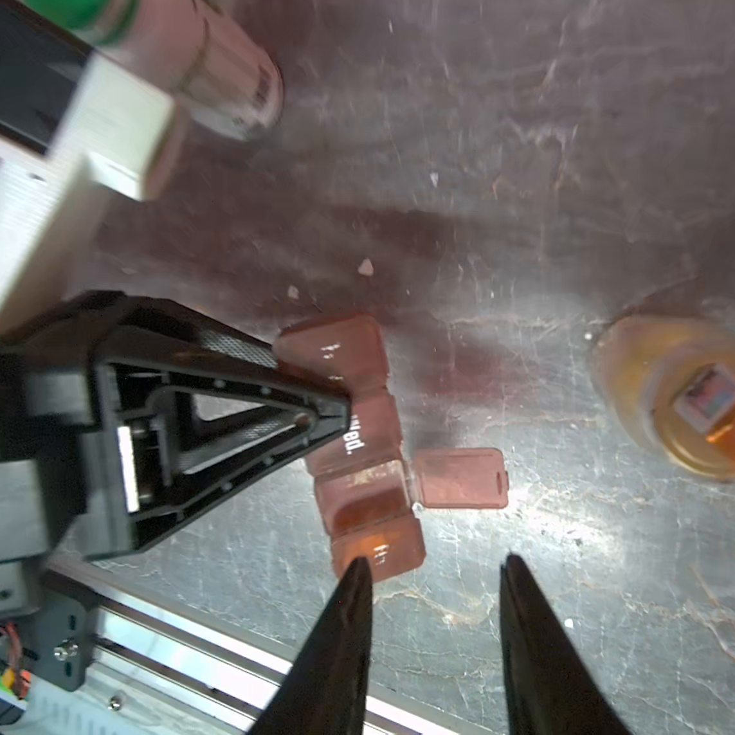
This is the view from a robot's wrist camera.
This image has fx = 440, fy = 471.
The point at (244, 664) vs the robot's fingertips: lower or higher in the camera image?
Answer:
Lower.
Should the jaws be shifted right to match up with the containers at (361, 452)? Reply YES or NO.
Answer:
NO.
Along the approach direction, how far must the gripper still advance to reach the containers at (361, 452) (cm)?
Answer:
7.7
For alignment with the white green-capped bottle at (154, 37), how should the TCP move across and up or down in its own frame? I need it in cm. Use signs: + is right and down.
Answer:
[-10.7, -11.0]
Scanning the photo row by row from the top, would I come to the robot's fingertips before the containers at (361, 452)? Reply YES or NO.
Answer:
NO.
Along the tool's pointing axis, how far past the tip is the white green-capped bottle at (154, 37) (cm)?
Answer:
14.3
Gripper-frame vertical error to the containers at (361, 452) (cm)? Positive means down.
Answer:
3.1
